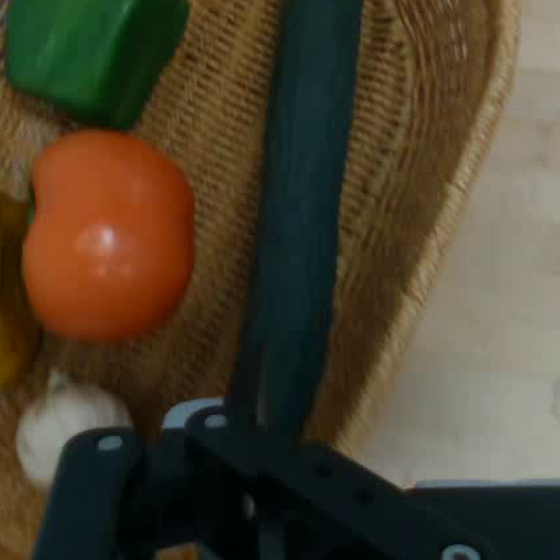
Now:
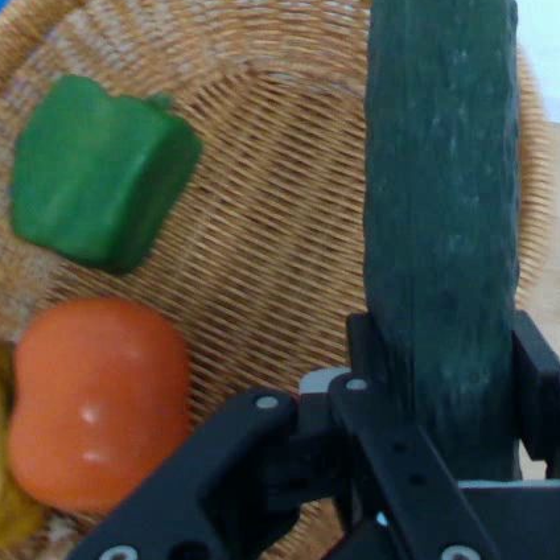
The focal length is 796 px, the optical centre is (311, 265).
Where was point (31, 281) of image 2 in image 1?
[23, 146]
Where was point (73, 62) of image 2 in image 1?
out of view
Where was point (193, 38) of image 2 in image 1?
out of view
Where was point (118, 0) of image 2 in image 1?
out of view
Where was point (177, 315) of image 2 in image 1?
hidden
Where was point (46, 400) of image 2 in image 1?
[42, 215]
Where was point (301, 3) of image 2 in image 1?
out of view
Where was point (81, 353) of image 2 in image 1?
[75, 173]
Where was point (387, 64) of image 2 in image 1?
out of view
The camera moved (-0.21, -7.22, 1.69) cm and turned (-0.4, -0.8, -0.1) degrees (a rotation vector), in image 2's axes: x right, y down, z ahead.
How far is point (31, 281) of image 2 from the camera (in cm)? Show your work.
Match in image 1: (23, 146)
Lens distortion: small
With the camera's turn undone = (23, 146) rotated by (0.4, 0.8, 0.1) degrees = (35, 140)
Shift in y = 140 - 281 = -141 px
Pixels from centre = 140 - 265 = -125 px
Depth = (focal length * move down - pixels from centre * move ahead) / shift = (796 * (-7.22) - (-125) * 1.69) / (-141) = (-5747.12 - (-211.25)) / (-141) = -5535.87 / (-141) = 39.3 cm
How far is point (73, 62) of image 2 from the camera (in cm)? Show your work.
Match in image 1: out of view, so can't triangulate
Depth ≈ 38.0 cm
